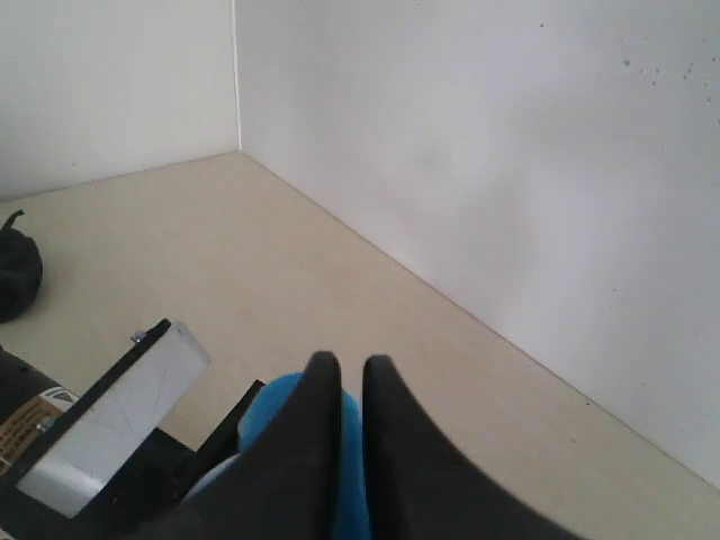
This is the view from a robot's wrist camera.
(1) Which is further into the scene, pixel [683, 433] or pixel [69, 441]?
[A] pixel [683, 433] [B] pixel [69, 441]
Solution: [A] pixel [683, 433]
(2) Would you say pixel [329, 303] sits under 30 cm away from the camera?
[A] Yes [B] No
Solution: [B] No
(3) Camera distance of pixel [302, 116]?
[A] 46.5 cm [B] 73.9 cm
Solution: [B] 73.9 cm
